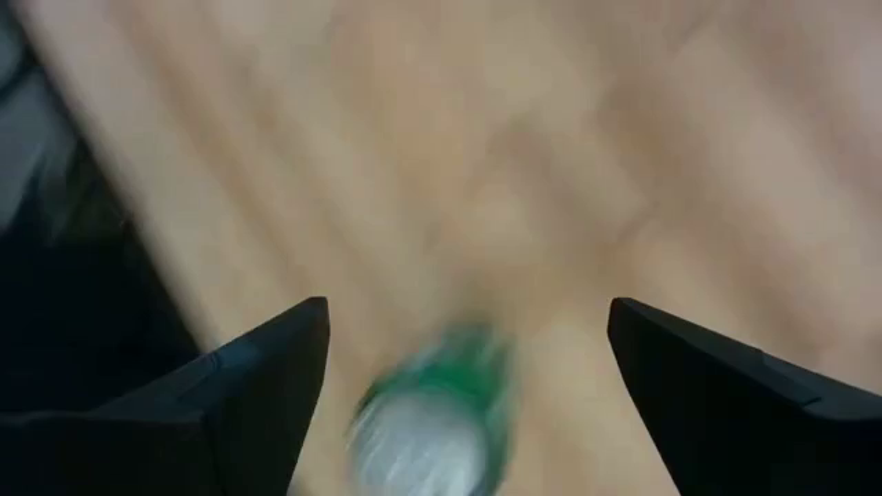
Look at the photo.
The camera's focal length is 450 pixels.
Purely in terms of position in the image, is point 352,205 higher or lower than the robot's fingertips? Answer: Point 352,205 is higher in the image.
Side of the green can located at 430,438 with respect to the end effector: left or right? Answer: Left, I think.
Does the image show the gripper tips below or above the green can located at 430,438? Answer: In the image, the gripper tips are above the green can located at 430,438.
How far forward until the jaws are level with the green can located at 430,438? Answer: Roughly 1.3 inches.
